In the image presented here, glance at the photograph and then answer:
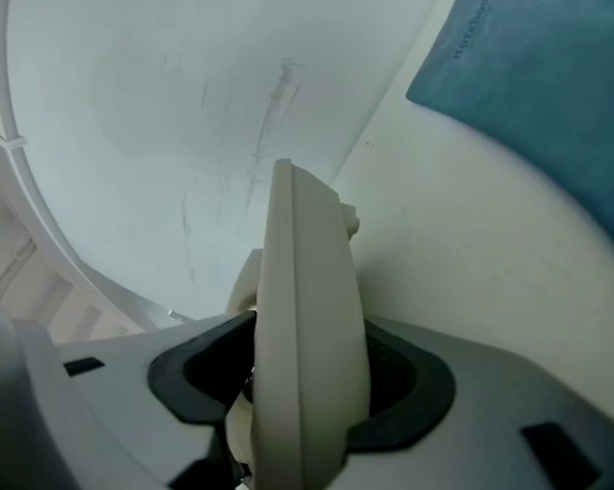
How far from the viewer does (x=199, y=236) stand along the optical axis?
47.2 centimetres

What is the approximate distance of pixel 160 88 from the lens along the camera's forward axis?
19.5 centimetres

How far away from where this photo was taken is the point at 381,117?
0.655 ft

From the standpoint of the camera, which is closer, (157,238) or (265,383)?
(265,383)

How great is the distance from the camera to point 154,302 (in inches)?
42.11

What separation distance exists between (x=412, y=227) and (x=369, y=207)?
0.070 meters

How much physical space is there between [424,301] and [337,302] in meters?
0.050

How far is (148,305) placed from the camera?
2431 mm

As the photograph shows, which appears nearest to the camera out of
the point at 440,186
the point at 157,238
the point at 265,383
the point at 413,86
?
the point at 265,383

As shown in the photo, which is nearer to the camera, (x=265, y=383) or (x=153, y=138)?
(x=265, y=383)

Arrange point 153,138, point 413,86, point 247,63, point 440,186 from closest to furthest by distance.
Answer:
point 440,186, point 413,86, point 247,63, point 153,138

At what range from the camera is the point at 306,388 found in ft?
0.229

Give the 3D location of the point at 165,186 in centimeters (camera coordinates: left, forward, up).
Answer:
(32.8, 35.0, 12.9)

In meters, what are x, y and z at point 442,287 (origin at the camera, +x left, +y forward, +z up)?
(-0.070, 0.086, -0.024)

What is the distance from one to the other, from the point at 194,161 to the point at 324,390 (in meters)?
0.395

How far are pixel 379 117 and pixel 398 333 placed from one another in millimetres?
251

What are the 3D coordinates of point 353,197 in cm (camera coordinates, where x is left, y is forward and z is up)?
(-5.9, 22.5, 5.9)

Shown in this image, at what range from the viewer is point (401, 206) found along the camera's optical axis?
0.136m

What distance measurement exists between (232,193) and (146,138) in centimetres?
22.3

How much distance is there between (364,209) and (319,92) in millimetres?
183

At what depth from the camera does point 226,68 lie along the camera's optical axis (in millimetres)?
185

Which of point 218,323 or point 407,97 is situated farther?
point 407,97

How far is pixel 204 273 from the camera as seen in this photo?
2.056 feet
